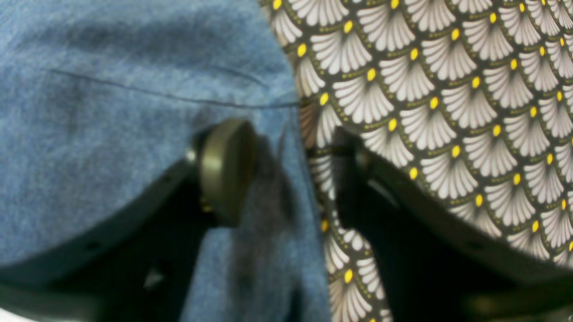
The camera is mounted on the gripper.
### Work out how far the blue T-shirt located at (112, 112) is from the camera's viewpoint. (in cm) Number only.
10.2

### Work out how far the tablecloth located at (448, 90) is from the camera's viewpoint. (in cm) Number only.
13.2

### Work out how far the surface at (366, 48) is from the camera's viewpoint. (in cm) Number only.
12.8

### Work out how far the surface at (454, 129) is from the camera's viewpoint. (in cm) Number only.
13.2

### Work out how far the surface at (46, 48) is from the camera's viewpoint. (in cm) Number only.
10.8

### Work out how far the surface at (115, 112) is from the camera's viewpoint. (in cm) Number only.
10.2

